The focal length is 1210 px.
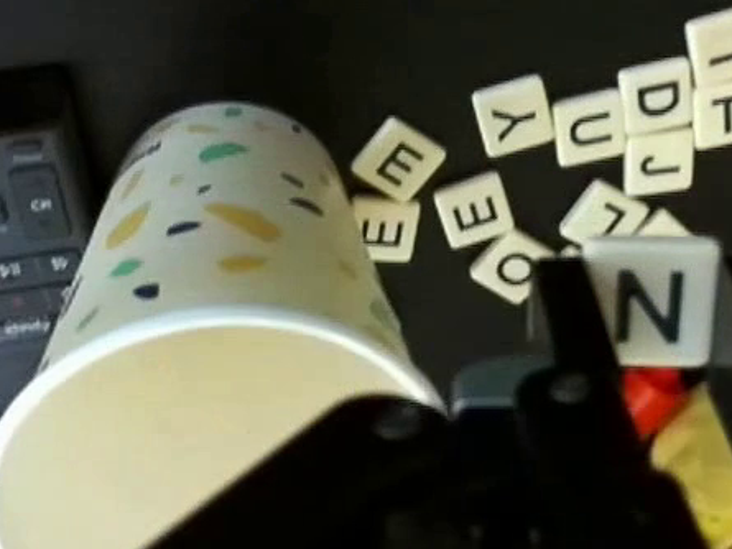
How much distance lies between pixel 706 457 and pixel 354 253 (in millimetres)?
143

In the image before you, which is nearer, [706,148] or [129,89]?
[129,89]

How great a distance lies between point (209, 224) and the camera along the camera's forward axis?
243 mm

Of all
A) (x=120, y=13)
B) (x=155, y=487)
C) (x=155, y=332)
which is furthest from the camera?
(x=120, y=13)

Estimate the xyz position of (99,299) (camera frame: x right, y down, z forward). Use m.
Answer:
(-0.049, 0.004, 0.229)

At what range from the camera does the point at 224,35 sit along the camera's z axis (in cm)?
29.6

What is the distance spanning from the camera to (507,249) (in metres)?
0.34

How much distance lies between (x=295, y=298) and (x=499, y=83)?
116 mm

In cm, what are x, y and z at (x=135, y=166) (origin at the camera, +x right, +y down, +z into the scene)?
(-5.5, -2.6, 29.1)

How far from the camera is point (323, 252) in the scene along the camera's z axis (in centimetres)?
24.5

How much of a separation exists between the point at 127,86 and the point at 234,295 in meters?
0.11

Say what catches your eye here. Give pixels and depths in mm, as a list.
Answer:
- cup [239, 227]: 242 mm
- loose blocks [655, 96]: 314 mm
- letter block [655, 298]: 167 mm

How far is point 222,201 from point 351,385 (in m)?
0.06

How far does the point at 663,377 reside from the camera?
0.36 metres

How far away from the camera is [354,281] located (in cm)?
24.1

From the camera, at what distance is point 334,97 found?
1.012ft

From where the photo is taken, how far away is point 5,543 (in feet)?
0.76

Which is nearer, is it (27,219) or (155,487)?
(155,487)
